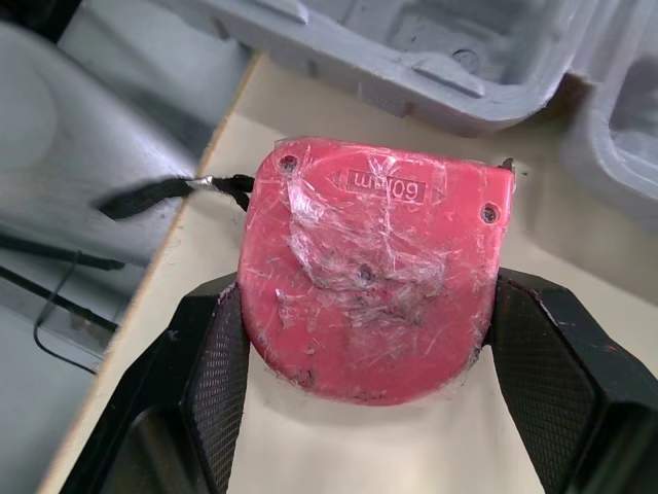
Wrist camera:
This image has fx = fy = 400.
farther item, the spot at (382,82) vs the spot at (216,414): The spot at (382,82).
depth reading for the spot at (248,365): 9.3 cm.
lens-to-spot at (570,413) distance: 6.2 cm.
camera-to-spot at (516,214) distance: 10.1 cm.
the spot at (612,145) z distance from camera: 8.8 cm.
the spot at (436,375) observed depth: 8.4 cm.
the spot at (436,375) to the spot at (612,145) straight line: 6.3 cm.
